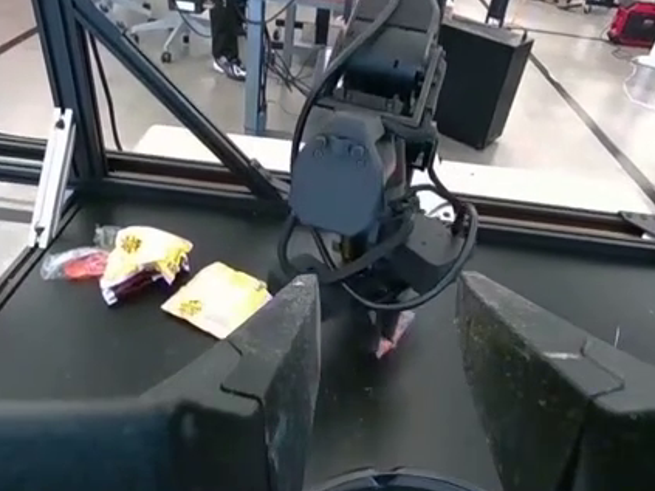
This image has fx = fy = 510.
Straight-line range from the fingertips to the yellow candy packet at (222, 296): 40 cm.
